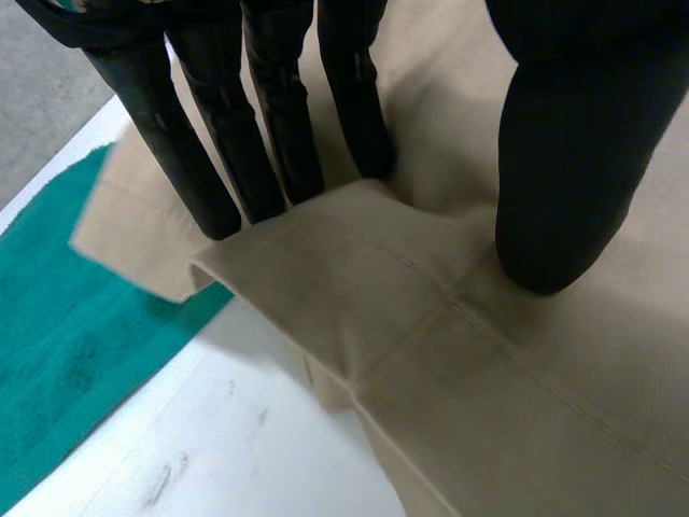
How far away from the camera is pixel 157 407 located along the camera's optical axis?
0.19 meters

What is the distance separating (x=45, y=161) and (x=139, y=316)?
0.49m

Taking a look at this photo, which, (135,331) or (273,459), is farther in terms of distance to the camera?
(135,331)

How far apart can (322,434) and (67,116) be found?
0.63 m

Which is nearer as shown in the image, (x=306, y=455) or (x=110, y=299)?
(x=306, y=455)

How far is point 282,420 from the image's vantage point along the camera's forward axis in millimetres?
159

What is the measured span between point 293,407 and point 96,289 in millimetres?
187

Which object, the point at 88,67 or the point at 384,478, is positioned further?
the point at 88,67

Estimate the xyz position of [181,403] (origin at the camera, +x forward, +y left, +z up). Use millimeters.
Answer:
(183, 71, -62)

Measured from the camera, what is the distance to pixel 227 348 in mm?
187

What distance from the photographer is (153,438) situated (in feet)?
0.59

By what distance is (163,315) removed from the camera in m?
0.22

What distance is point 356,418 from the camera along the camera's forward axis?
149 mm

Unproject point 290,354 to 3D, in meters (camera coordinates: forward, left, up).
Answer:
(0.174, 0.023, -0.038)

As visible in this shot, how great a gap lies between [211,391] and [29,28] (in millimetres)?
594

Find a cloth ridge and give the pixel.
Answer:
(354, 249)

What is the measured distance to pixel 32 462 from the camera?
0.658 ft

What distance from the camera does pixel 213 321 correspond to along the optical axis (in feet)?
0.65
